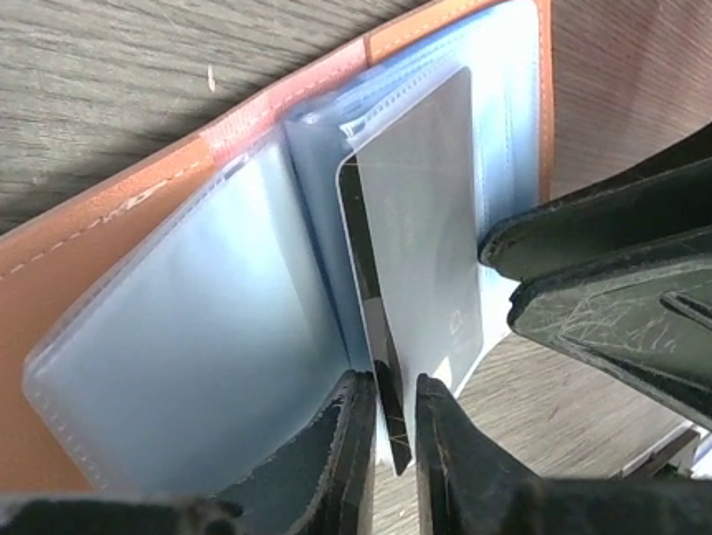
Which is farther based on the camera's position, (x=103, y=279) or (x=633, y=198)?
(x=633, y=198)

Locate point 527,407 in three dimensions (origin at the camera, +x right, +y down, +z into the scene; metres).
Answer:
(0.067, 0.055, 0.247)

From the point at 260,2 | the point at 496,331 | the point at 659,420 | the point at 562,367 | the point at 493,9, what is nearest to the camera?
the point at 260,2

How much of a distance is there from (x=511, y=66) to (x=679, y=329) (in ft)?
0.247

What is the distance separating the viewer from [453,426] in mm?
105

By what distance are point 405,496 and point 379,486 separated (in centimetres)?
1.7

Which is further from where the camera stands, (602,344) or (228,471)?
(602,344)

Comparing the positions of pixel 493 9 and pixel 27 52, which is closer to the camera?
pixel 27 52

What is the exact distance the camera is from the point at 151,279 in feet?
0.344

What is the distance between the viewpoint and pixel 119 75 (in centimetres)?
10.2

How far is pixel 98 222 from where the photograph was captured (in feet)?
0.325

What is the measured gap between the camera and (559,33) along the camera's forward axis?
0.188 m

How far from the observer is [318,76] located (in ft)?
0.408

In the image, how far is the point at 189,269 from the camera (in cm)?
11.0

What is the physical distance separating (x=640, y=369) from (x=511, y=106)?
7.3 centimetres

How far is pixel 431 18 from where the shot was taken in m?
0.139

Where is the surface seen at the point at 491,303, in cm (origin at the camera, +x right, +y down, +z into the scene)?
(3.9, 1.0, 18.6)

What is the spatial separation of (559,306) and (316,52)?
2.96 inches

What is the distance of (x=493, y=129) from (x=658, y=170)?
0.047 meters

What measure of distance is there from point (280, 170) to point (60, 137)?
0.119 feet

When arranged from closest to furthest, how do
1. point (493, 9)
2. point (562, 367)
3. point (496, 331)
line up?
point (493, 9) → point (496, 331) → point (562, 367)

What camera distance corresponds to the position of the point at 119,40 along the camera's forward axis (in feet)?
0.330

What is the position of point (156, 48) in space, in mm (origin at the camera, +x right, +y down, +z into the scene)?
(-31, -34, 105)
